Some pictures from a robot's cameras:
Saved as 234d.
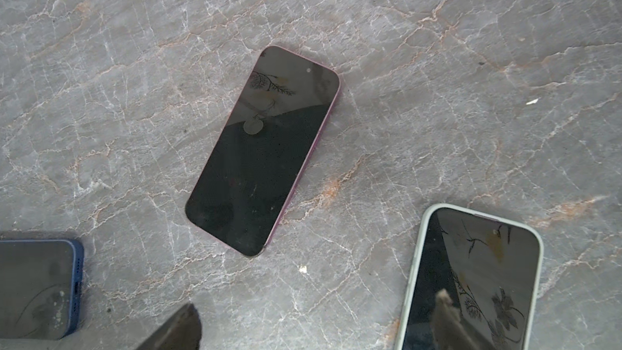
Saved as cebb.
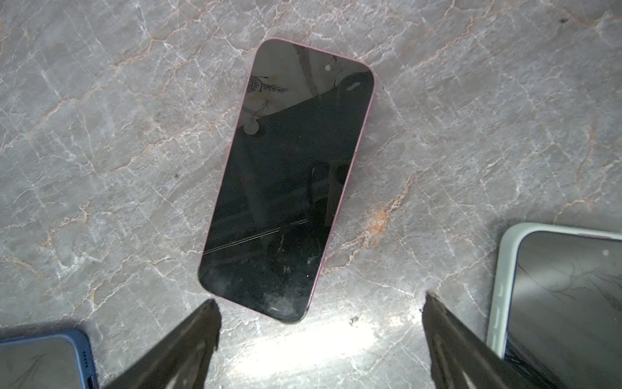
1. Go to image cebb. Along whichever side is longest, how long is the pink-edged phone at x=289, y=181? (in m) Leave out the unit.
0.146
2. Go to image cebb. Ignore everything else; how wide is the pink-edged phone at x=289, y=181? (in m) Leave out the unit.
0.071
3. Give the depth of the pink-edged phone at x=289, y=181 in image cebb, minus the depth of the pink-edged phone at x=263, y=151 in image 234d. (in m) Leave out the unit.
-0.076
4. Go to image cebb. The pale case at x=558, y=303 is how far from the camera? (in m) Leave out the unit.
0.117
